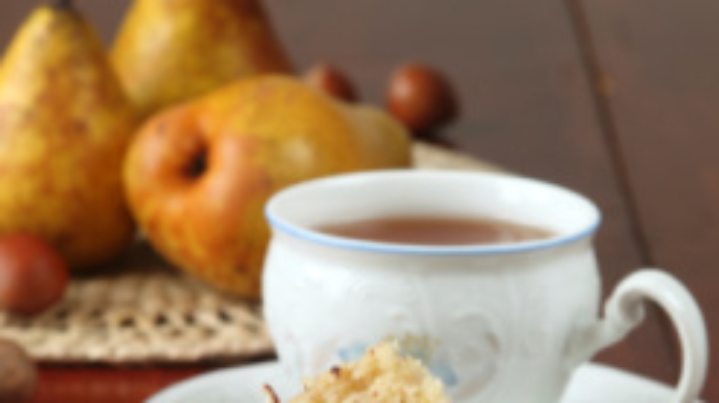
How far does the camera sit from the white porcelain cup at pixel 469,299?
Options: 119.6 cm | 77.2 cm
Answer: 77.2 cm
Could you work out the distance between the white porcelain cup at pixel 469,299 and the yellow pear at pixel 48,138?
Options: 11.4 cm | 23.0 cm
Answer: 23.0 cm
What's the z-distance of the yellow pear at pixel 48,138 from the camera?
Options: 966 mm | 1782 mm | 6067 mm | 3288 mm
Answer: 966 mm
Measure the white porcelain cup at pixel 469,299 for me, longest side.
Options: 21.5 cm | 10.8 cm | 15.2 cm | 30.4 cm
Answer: 10.8 cm
